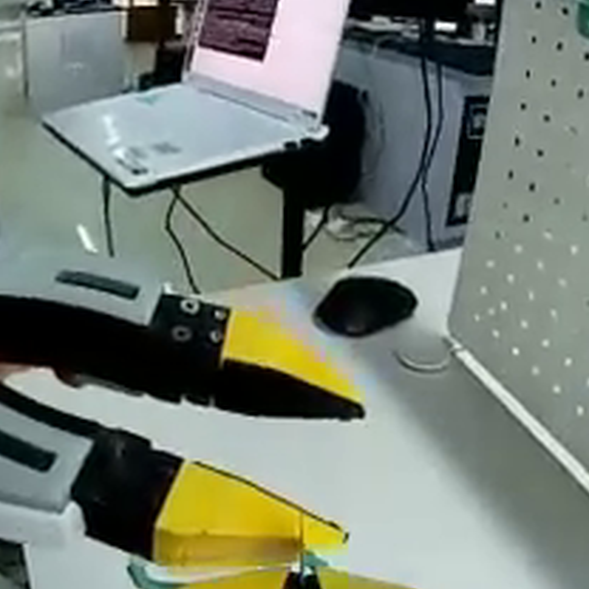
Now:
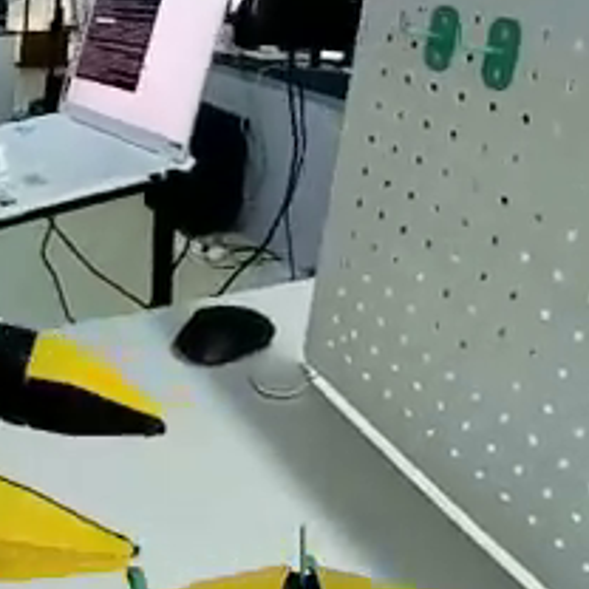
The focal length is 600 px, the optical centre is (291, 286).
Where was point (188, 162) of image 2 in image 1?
[321, 131]
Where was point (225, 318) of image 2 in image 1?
[366, 289]
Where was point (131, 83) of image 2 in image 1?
[259, 52]
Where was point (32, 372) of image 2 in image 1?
[228, 353]
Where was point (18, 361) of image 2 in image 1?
[211, 340]
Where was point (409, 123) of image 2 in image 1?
[562, 92]
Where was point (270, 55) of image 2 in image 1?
[383, 26]
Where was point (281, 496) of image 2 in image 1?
[432, 475]
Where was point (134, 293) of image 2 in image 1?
[263, 264]
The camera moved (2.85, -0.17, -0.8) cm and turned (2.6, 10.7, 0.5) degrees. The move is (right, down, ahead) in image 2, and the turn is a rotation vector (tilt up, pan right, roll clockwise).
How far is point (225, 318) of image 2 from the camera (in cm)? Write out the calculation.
In image 1: (366, 289)
Lens distortion: small
Without the rotation = (366, 289) rotated by (-2.6, -10.7, -0.5) degrees = (254, 316)
Shift in x = 254 − 225 = 29 px
Pixels from centre = 254 − 291 = -37 px
Depth = (focal length × move right − pixels from centre × move ahead) / shift = (600 × 2.85 − (-37) × (-0.8)) / 29 = (1710 − 29.6) / 29 = 1680.4 / 29 = 57.9 cm
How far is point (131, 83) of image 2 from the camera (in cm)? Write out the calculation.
In image 1: (259, 52)
Lens distortion: too large to triangulate
Depth ≈ 75.9 cm
